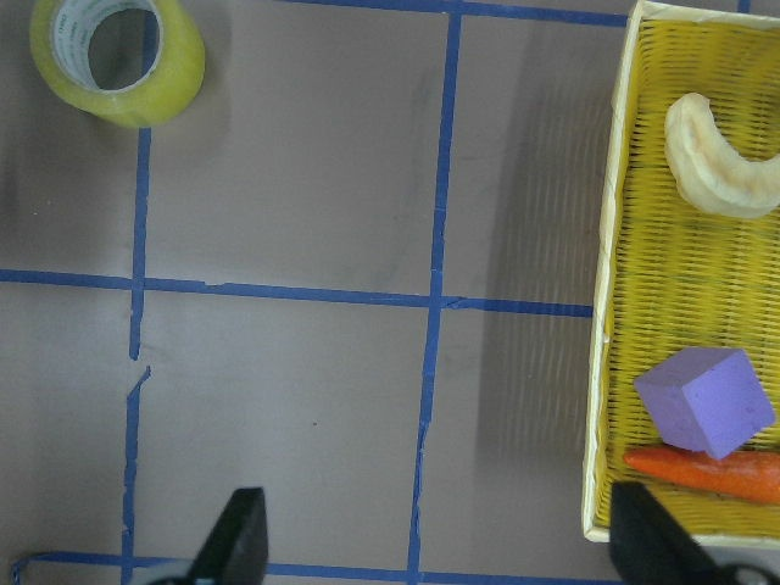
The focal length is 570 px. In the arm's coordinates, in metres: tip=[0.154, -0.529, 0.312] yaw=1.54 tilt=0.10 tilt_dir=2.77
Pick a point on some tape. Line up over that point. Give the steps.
Tape: at (63, 24)
Spot straight below the gripper: (398, 360)
Offset right in the image ≈ -0.240 m
Offset up in the image ≈ 0.260 m
Image right, in the arm's axes = (cos(yaw), sin(yaw)) = (cos(1.54), sin(1.54)) = (0.031, 1.000)
Image up, in the arm's axes = (-sin(yaw), cos(yaw)) = (-1.000, 0.031)
Move = offset right × image right + offset up × image up = -0.240 × (0.031, 1.000) + 0.260 × (-1.000, 0.031) = (-0.267, -0.232) m
New position = tip + move = (0.154, -0.529) + (-0.267, -0.232) = (-0.113, -0.761) m
Distance to move = √((-0.267)² + (-0.232)²) = 0.354 m
Lined up already (within 0.02 m)? 0.354 ≥ 0.02, so no
